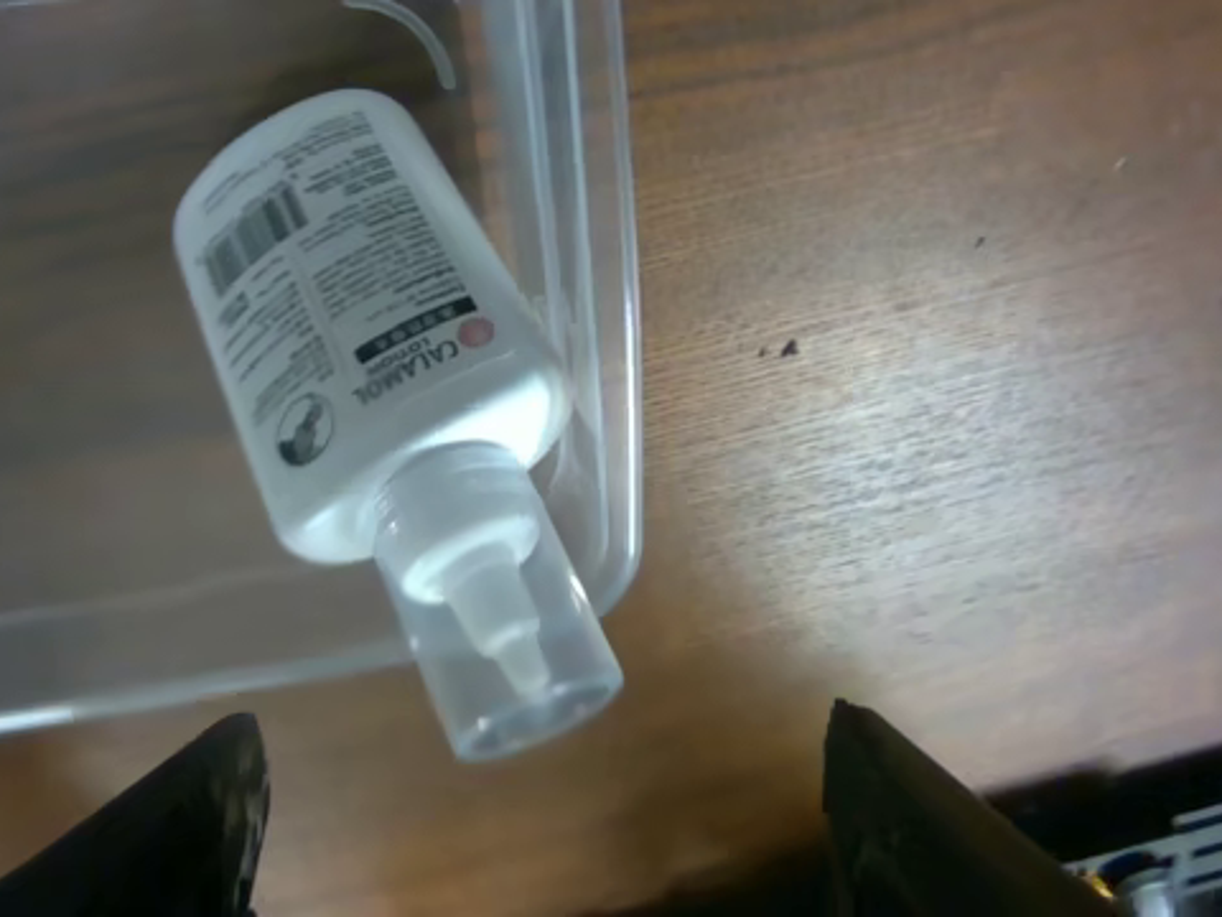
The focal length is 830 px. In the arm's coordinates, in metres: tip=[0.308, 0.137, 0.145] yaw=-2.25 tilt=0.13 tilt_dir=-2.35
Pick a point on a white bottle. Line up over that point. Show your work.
White bottle: pixel (388, 373)
Going straight down, the gripper lands at: (481, 560)
Gap right in the picture ≈ -0.014 m
Gap up in the picture ≈ 0.024 m
Picture right, in the arm's axes = (cos(yaw), sin(yaw)) = (cos(-2.25), sin(-2.25)) = (-0.628, -0.778)
Picture up, in the arm's axes = (-sin(yaw), cos(yaw)) = (0.778, -0.628)
Move = gap right · picture right + gap up · picture up = -0.014 · (-0.628, -0.778) + 0.024 · (0.778, -0.628) = (0.027, -0.004) m
New position = tip + move = (0.308, 0.137) + (0.027, -0.004) = (0.335, 0.133) m
Length of the move = √(0.027² + (-0.004)²) = 0.027 m
Lined up before the move (within 0.02 m)? 0.027 ≥ 0.02, so no
